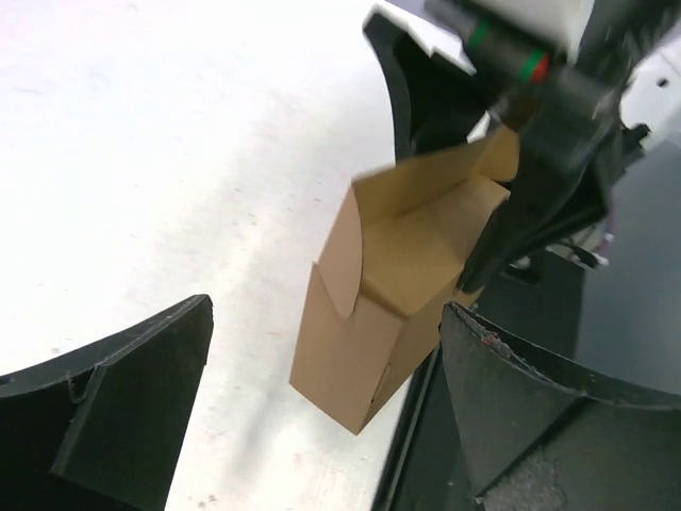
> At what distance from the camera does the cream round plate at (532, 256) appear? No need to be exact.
The camera can't see the cream round plate from here.
